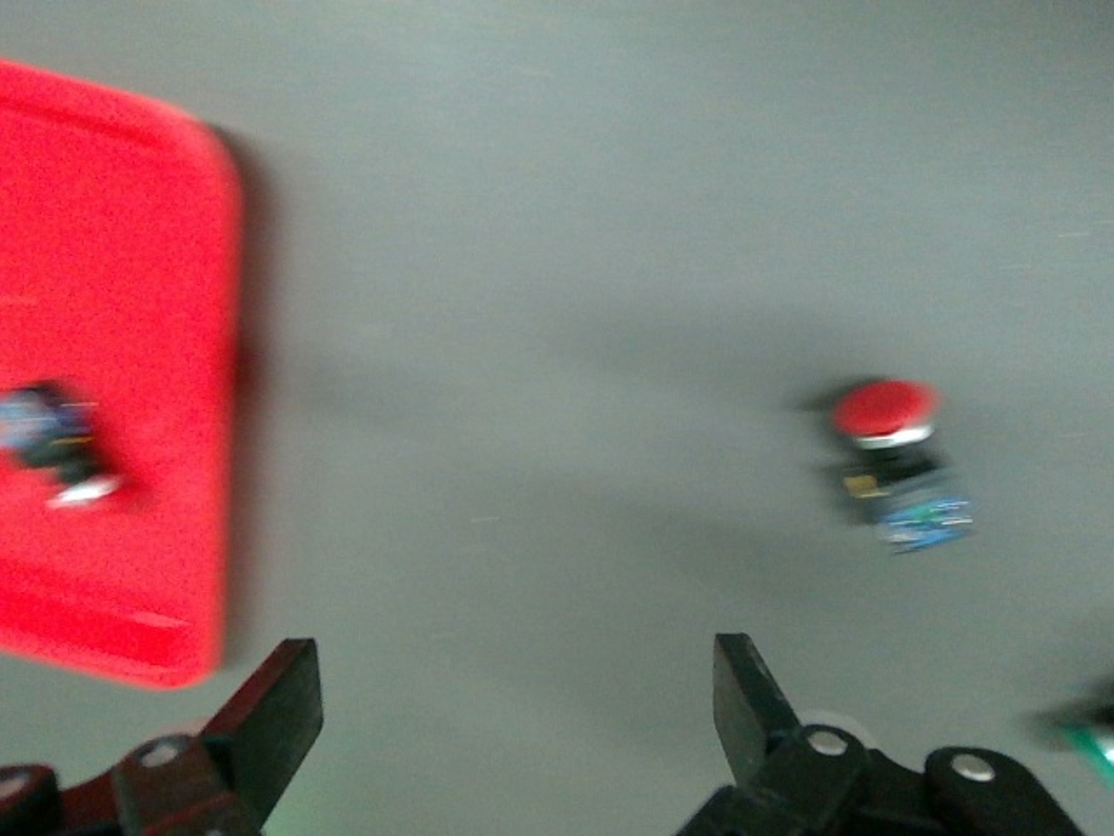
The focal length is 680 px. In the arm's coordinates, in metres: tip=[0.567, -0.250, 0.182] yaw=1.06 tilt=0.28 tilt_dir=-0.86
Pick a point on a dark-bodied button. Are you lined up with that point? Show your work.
Dark-bodied button: at (53, 448)
Going straight down, the gripper lands at: (578, 419)
Error right in the picture ≈ -0.273 m
Error up in the picture ≈ -0.011 m
Picture right, in the arm's axes = (cos(yaw), sin(yaw)) = (cos(1.06), sin(1.06)) = (0.489, 0.872)
Picture up, in the arm's axes = (-sin(yaw), cos(yaw)) = (-0.872, 0.489)
Move = error right × picture right + error up × picture up = -0.273 × (0.489, 0.872) + (-0.011) × (-0.872, 0.489) = (-0.124, -0.243) m
Goal = tip + move = (0.567, -0.250) + (-0.124, -0.243) = (0.443, -0.493) m
Length of the move = √((-0.124)² + (-0.243)²) = 0.273 m
Lined up (within 0.02 m)? 0.273 ≥ 0.02, so no
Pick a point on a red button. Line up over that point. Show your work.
Red button: at (892, 444)
Going straight down, the gripper lands at: (578, 419)
Error right in the picture ≈ 0.143 m
Error up in the picture ≈ 0.001 m
Picture right, in the arm's axes = (cos(yaw), sin(yaw)) = (cos(1.06), sin(1.06)) = (0.489, 0.872)
Picture up, in the arm's axes = (-sin(yaw), cos(yaw)) = (-0.872, 0.489)
Move = error right × picture right + error up × picture up = 0.143 × (0.489, 0.872) + 0.001 × (-0.872, 0.489) = (0.069, 0.125) m
Goal = tip + move = (0.567, -0.250) + (0.069, 0.125) = (0.636, -0.125) m
Length of the move = √(0.069² + 0.125²) = 0.143 m
Lined up before the move (within 0.02 m)? 0.143 ≥ 0.02, so no
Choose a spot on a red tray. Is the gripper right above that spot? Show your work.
Red tray: at (122, 262)
Going straight down, the gripper lands at: (578, 419)
Error right in the picture ≈ -0.229 m
Error up in the picture ≈ 0.081 m
Picture right, in the arm's axes = (cos(yaw), sin(yaw)) = (cos(1.06), sin(1.06)) = (0.489, 0.872)
Picture up, in the arm's axes = (-sin(yaw), cos(yaw)) = (-0.872, 0.489)
Move = error right × picture right + error up × picture up = -0.229 × (0.489, 0.872) + 0.081 × (-0.872, 0.489) = (-0.183, -0.160) m
Goal = tip + move = (0.567, -0.250) + (-0.183, -0.160) = (0.384, -0.410) m
Length of the move = √((-0.183)² + (-0.160)²) = 0.243 m
Lined up (within 0.02 m)? 0.243 ≥ 0.02, so no
